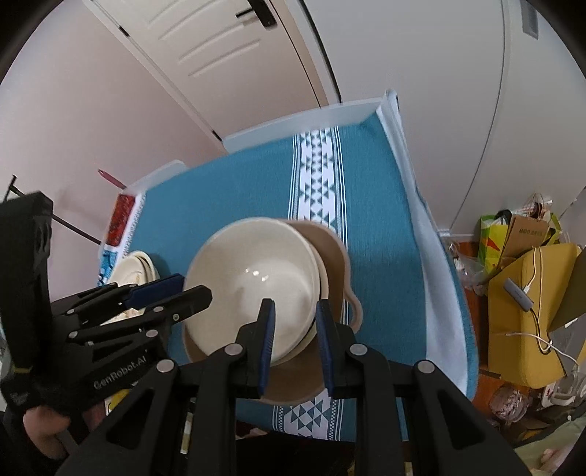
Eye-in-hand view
Checking: how far is point (380, 294) from my camera right now? No need to be exact. 0.19 metres
how far away is point (273, 226) from the camera in this shot
No need to be exact. 0.15 metres
Guess how far point (223, 353) is from the lens. No need to be exact. 0.07 metres
Depth check: which is nearer the camera, point (255, 311) or point (480, 268)? point (255, 311)
